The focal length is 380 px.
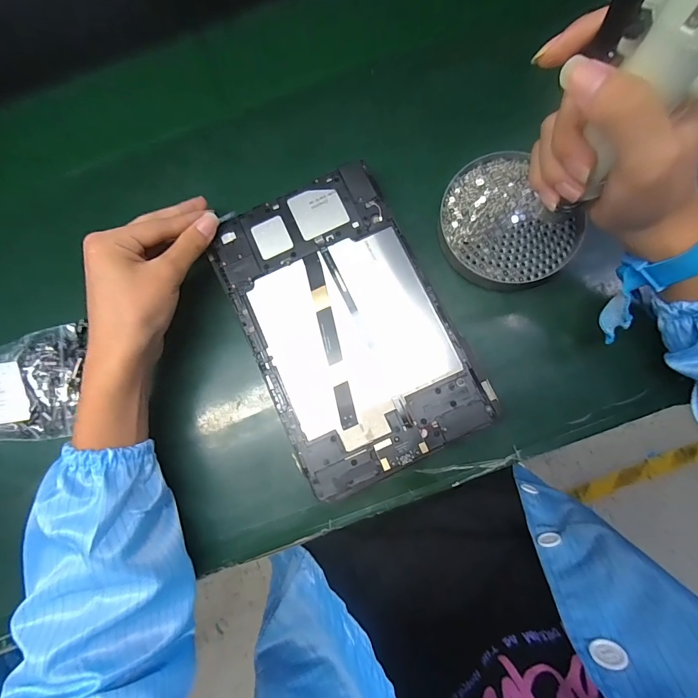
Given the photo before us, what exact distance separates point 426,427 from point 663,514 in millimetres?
1076

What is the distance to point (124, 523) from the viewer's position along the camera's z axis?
9.76 inches

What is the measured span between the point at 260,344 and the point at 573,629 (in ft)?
0.99

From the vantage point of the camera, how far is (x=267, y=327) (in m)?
0.30

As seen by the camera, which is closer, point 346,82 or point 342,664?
point 342,664

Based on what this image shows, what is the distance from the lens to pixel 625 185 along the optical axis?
187mm

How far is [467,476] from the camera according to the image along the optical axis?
0.983ft

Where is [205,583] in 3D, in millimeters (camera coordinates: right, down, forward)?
(-385, 629, 1006)

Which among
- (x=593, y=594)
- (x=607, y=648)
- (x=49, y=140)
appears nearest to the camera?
(x=607, y=648)

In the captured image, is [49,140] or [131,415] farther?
[49,140]

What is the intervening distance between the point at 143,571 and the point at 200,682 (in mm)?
1043

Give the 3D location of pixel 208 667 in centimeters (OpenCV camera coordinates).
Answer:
(-36.3, 82.5, 97.1)

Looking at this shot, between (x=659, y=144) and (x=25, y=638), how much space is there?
0.44 metres

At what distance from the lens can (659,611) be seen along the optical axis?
25.0 centimetres

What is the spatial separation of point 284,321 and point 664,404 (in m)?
0.31

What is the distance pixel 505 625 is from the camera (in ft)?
1.10

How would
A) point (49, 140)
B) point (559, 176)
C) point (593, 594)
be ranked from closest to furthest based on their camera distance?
point (559, 176) < point (593, 594) < point (49, 140)

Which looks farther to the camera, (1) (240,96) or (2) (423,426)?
(1) (240,96)

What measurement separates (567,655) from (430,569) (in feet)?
0.51

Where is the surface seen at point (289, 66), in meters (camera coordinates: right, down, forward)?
(-0.062, -0.294, 0.391)

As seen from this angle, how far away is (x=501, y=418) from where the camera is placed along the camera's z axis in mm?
310

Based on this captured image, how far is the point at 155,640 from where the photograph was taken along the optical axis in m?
0.26

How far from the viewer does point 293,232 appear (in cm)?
31.3
